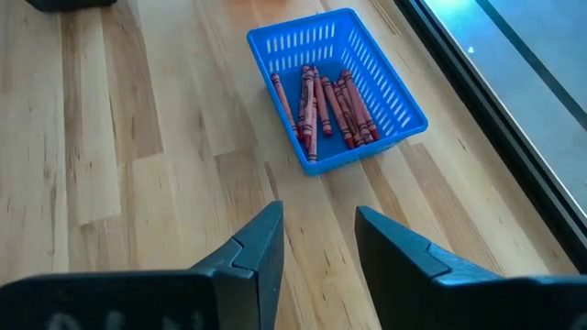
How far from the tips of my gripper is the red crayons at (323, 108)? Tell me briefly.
Roughly 20.9 centimeters.
